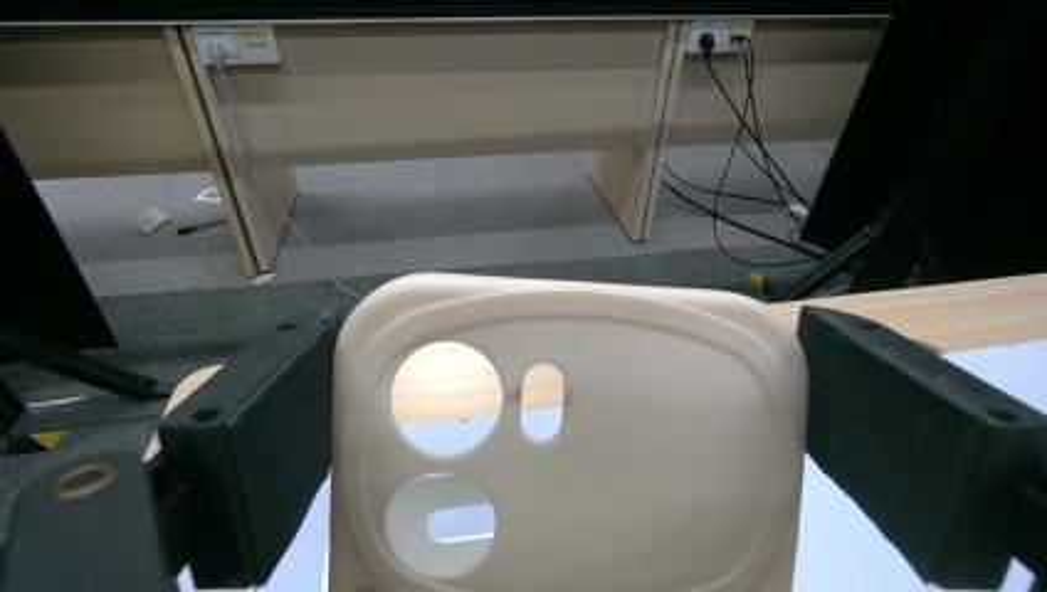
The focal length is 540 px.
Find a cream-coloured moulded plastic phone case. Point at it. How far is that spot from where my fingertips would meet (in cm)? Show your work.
Where the fingertips would meet: pixel (568, 332), depth ≈ 11.4 cm
Cream-coloured moulded plastic phone case: pixel (645, 501), depth ≈ 9.0 cm
Forward = object depth − fingertip depth = 9.0 − 11.4 = -2.4 cm
Right of the fingertips ≈ 1.1 cm
Down from the fingertips ≈ 2.7 cm
Total distance = √(forward² + right² + down²) = √((-2.4)² + 1.1² + 2.7²) = 3.8 cm
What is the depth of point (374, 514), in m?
0.089
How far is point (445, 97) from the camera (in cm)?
143.2
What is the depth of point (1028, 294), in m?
0.478
